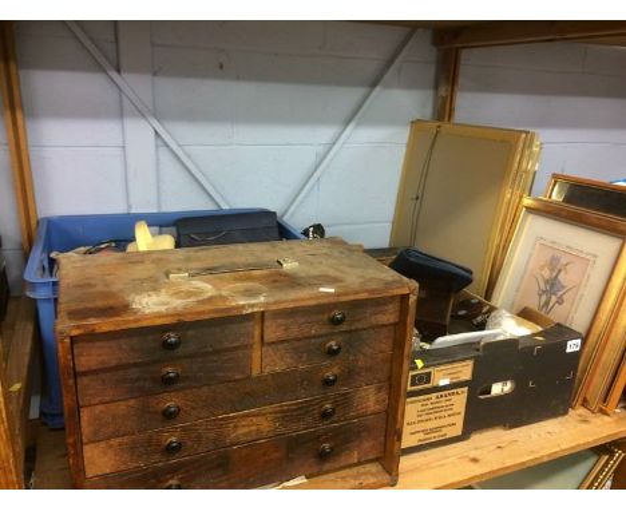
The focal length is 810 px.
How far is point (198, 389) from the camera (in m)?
1.077
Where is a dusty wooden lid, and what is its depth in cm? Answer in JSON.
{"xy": [217, 292], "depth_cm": 107.6}
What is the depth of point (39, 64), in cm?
138.3
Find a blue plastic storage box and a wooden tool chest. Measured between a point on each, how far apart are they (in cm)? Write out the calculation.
Blue plastic storage box: at (70, 241), depth ≈ 146.1 cm
Wooden tool chest: at (230, 363), depth ≈ 108.0 cm
Difference across the image ≈ 37.0 cm
Depth difference = 146.1 - 108.0 = 38.1 cm
Distance = √(difference across the image² + depth difference²) = √(37.0² + 38.1²) = 53.1 cm
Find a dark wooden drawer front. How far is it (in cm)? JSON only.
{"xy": [228, 396], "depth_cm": 109.5}
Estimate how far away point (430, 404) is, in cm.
126.4
